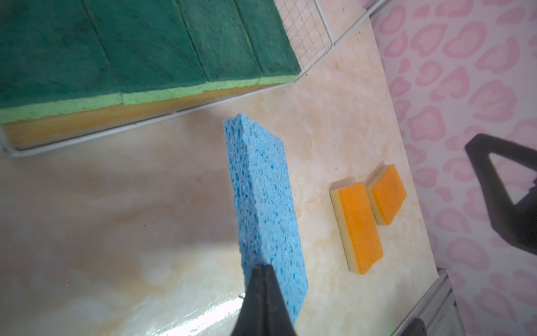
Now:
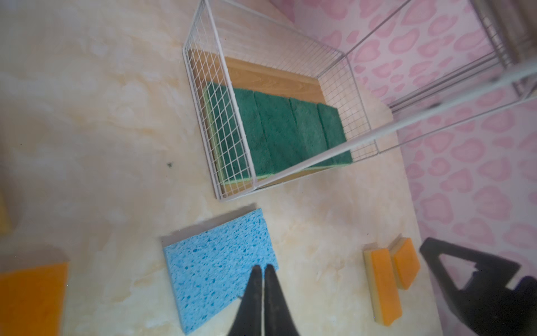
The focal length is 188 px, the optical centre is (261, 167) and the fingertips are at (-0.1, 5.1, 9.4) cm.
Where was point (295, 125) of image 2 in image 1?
[176, 9]
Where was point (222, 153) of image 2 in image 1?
out of view
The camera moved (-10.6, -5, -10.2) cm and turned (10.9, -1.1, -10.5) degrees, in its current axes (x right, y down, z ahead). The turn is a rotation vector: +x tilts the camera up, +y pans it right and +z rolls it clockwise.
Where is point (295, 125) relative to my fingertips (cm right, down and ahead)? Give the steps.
In image 1: (176, 9)
Lens distortion: small
Without the rotation = (176, 9) rotated by (-10.9, 1.1, 10.5) degrees = (214, 53)
Parallax in x = 214 − 295 = -81 px
Pixels from centre = 214 − 261 = -47 px
Depth = (focal length × move right − pixels from centre × move ahead) / parallax = (188 × (-10.6) − (-47) × (-10.2)) / (-81) = (-1992.8 − 479.4) / (-81) = -2472.2 / (-81) = 30.5 cm
Right of the camera ≈ 5.4 cm
Down from the camera ≈ -6.4 cm
Offset = (right, down, depth) − fingertips = (5.4, -6.4, 30.5) − (-0.1, 5.1, 9.4) = (5.5, -11.5, 21.1) cm
Between the fingers? no
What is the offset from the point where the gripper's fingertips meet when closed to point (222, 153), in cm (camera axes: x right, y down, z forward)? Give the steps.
In image 1: out of view, so can't triangulate
Estimated depth ≈ 21.2 cm
Right of the camera = (x − centre x) × depth / focal length = (222 − 261) × 21.2 / 188 = -4.4 cm
Down from the camera = (y − centre y) × depth / focal length = (153 − 167) × 21.2 / 188 = -1.6 cm
Offset = (right, down, depth) − fingertips = (-4.4, -1.6, 21.2) − (-0.1, 5.1, 9.4) = (-4.3, -6.7, 11.8) cm
Between the fingers? no
